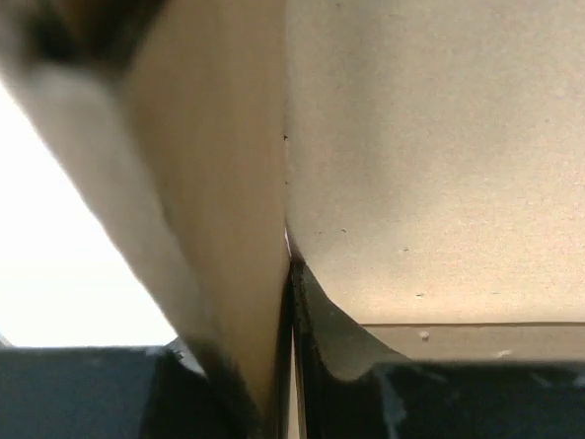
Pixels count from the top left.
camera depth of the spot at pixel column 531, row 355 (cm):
17.7
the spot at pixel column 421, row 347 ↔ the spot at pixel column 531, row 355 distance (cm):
4.4
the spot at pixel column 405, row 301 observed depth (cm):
18.2
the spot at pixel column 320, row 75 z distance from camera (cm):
14.2
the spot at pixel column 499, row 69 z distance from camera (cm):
13.8
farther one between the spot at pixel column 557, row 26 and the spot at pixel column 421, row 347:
spot at pixel column 421, row 347
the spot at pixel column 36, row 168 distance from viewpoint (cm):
16.5
